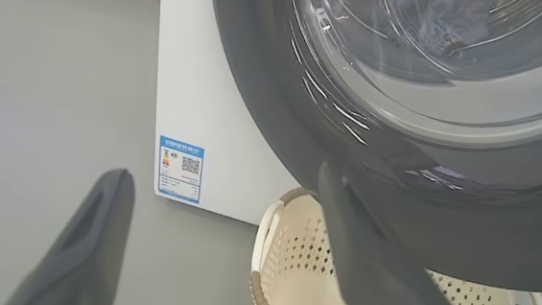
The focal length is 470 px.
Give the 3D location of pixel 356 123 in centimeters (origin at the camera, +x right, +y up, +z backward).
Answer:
(9.5, 3.2, -52.2)

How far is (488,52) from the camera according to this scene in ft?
1.661

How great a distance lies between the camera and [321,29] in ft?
1.649

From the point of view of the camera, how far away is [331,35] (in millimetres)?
505

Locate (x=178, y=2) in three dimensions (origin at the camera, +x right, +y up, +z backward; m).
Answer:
(-0.105, 0.173, -0.527)

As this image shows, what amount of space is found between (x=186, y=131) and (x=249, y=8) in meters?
0.212

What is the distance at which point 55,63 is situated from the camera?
100.3 centimetres

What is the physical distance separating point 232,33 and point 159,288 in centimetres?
34.1

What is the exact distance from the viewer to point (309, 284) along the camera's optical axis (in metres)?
0.664

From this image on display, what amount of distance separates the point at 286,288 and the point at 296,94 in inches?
11.05

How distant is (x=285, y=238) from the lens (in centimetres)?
61.9

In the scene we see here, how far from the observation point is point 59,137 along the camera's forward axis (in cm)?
81.5

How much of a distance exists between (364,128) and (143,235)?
35.7cm

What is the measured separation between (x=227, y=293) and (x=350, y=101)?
302 mm

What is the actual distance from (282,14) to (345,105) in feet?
0.395

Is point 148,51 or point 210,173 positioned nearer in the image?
point 210,173

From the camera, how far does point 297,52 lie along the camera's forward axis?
1.654 feet

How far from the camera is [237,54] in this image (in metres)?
0.516

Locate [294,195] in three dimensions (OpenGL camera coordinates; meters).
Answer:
(0.030, -0.054, -0.598)
